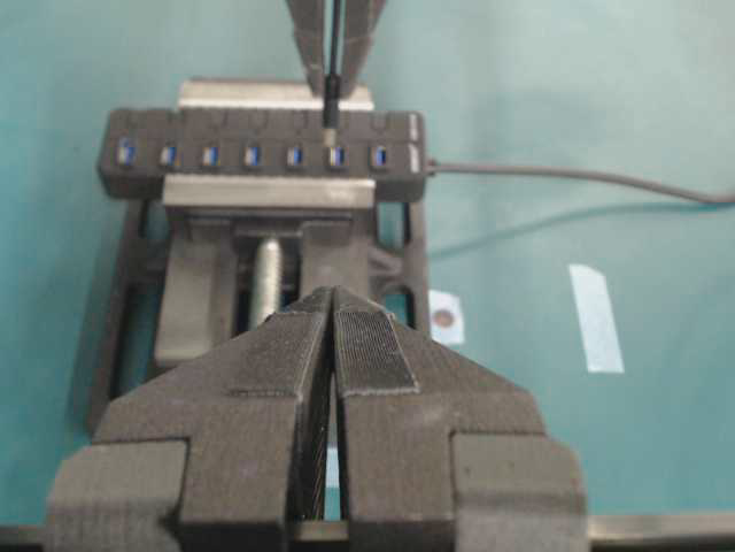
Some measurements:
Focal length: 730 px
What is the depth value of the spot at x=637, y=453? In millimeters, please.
In camera coordinates, the spot at x=637, y=453 has a depth of 329 millimeters.
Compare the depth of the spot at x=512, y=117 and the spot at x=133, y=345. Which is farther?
Of the two, the spot at x=512, y=117 and the spot at x=133, y=345, the farther is the spot at x=512, y=117.
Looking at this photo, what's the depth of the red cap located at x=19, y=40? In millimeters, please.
I don't see a red cap.
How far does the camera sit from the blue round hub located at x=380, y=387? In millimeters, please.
This photo doesn't show any blue round hub.
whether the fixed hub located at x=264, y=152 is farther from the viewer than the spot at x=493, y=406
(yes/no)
yes
